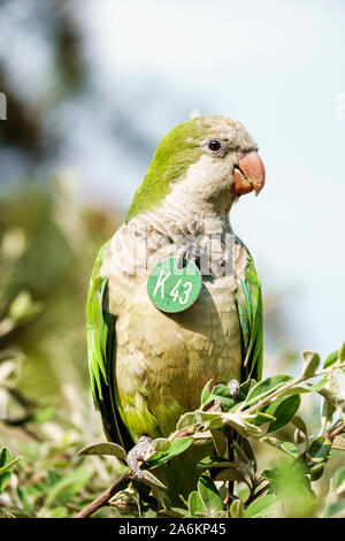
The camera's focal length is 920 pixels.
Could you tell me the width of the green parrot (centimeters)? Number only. 7.5
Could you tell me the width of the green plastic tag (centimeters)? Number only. 2.4
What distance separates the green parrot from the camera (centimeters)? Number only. 40.9
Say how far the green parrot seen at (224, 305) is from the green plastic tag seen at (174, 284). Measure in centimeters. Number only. 2.8
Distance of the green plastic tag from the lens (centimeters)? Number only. 39.4
